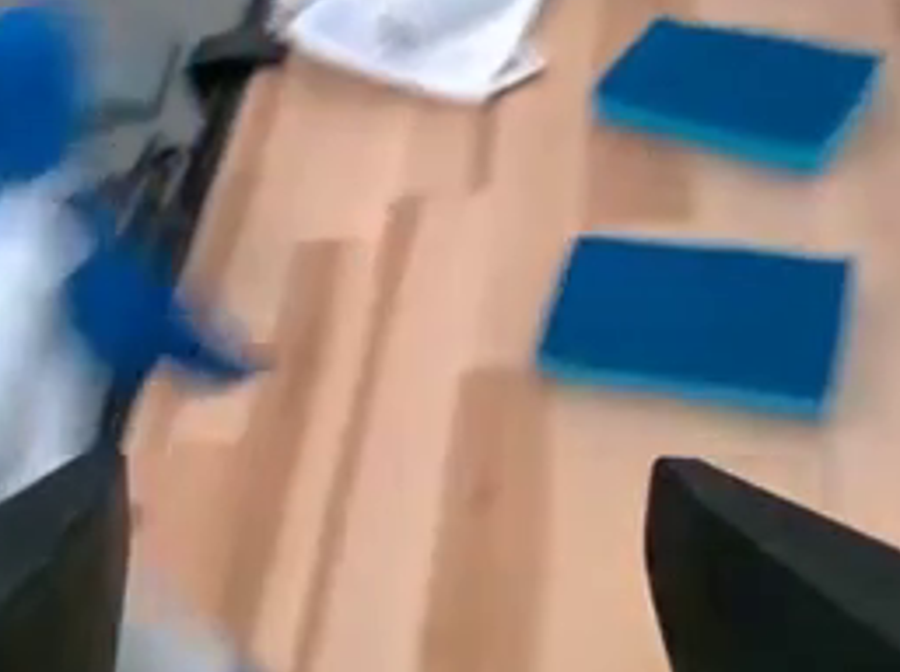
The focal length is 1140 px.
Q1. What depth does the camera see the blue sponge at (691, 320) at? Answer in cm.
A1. 42.6 cm

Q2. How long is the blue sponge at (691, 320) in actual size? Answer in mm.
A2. 104 mm

